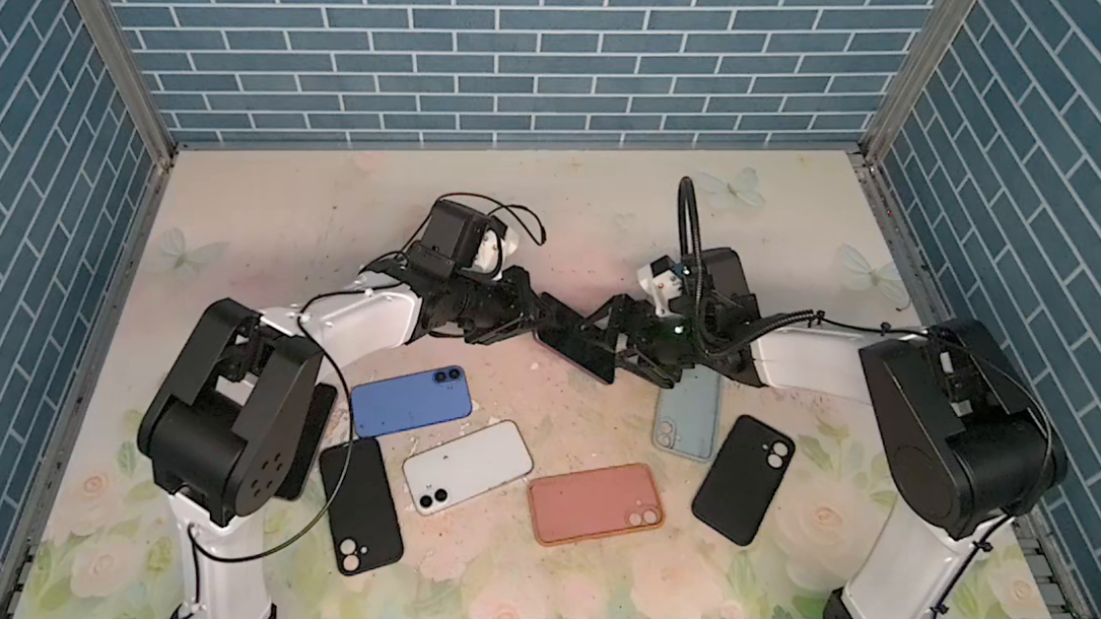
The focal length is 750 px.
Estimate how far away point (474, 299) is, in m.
0.820
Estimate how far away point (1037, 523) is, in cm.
90.4
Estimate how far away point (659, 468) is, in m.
0.897
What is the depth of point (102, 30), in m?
1.065
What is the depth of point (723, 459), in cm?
90.2
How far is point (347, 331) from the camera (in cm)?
59.9
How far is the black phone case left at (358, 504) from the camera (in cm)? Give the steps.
Opposite edges: (344, 440), (373, 567)
Real size ~ 15.0 cm
Size in pixels = sqrt((373 - 344)**2 + (567 - 440)**2) = 130 px
Depth = focal length * real size / size in pixels = 750 * 15.0 / 130 = 86.5 cm
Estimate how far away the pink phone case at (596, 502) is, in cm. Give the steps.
Opposite edges: (530, 511), (661, 494)
Real size ~ 15.5 cm
Size in pixels = sqrt((661 - 530)**2 + (511 - 494)**2) = 132 px
Depth = focal length * real size / size in pixels = 750 * 15.5 / 132 = 88.1 cm
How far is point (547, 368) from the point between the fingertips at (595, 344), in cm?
7.2
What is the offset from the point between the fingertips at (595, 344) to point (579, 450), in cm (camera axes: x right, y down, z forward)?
-2.6, 11.9, -5.3
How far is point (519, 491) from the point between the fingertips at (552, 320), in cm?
20.5
